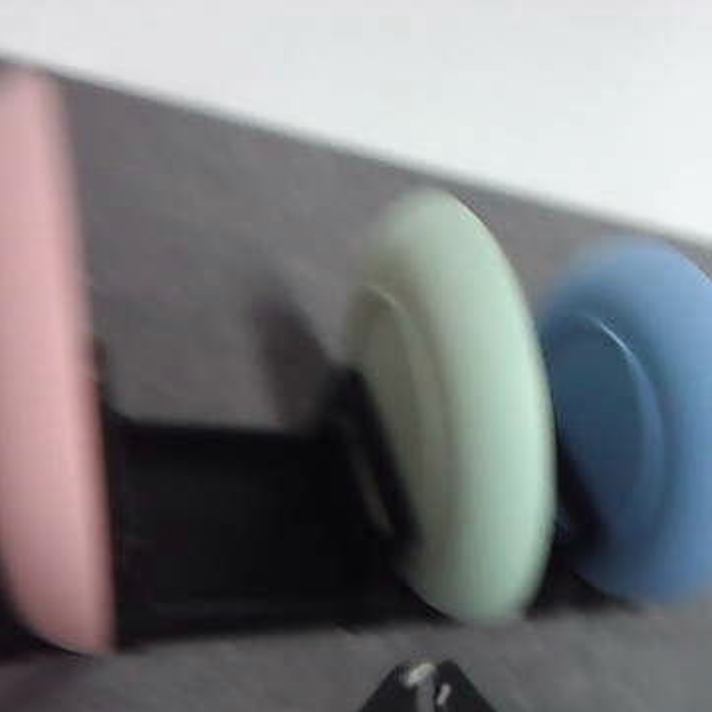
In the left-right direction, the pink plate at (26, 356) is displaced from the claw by 10 cm to the left.
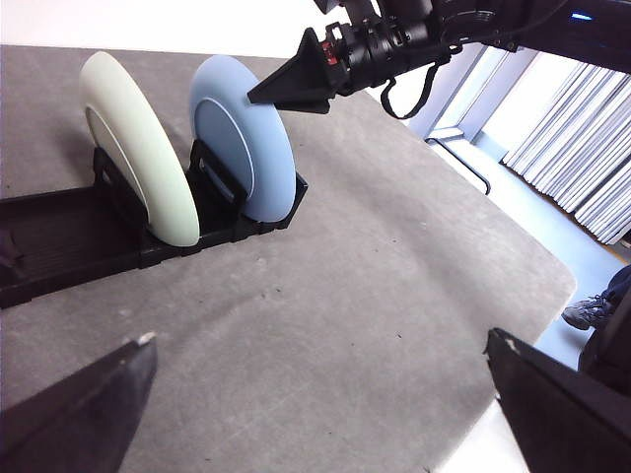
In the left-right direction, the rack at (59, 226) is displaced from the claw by 27 cm to the left.
